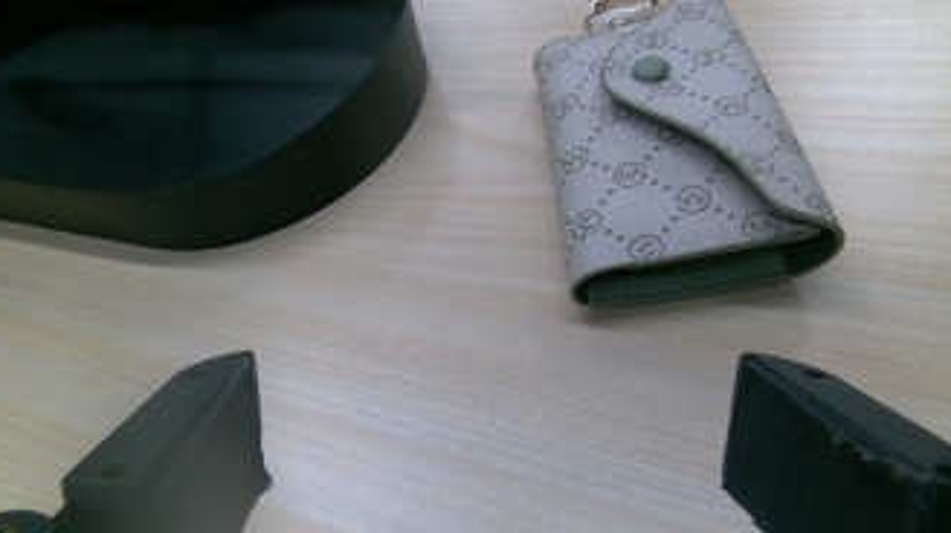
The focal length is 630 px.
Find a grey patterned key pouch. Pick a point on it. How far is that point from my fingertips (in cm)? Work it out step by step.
Where the fingertips would meet: pixel (486, 383), depth ~ 11.2 cm
Grey patterned key pouch: pixel (691, 198), depth ~ 16.1 cm
Ahead = object depth - fingertip depth = 16.1 - 11.2 = 4.9 cm
Right of the fingertips ~ 5.6 cm
Down from the fingertips ~ -4.5 cm
Straight-line distance = sqrt(ahead**2 + right**2 + down**2) = sqrt(4.9**2 + 5.6**2 + (-4.5)**2) = 8.7 cm
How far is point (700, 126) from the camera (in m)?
0.162
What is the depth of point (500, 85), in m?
0.237
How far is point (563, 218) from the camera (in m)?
0.176
